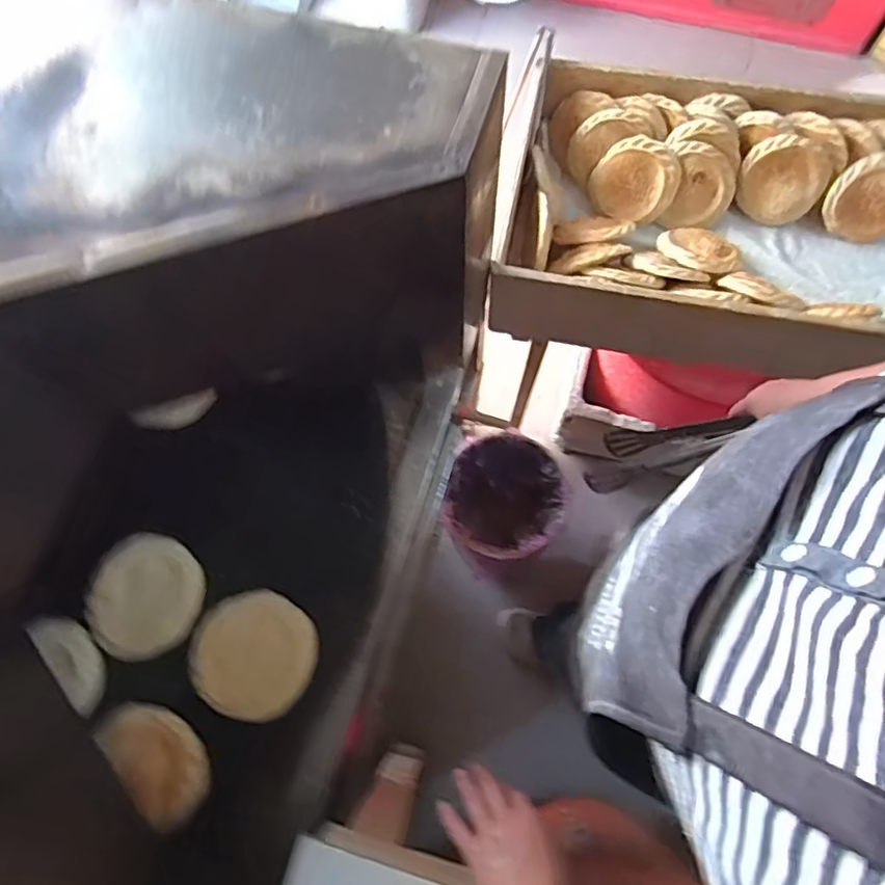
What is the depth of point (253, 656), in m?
0.685
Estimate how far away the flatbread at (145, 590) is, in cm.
72.3
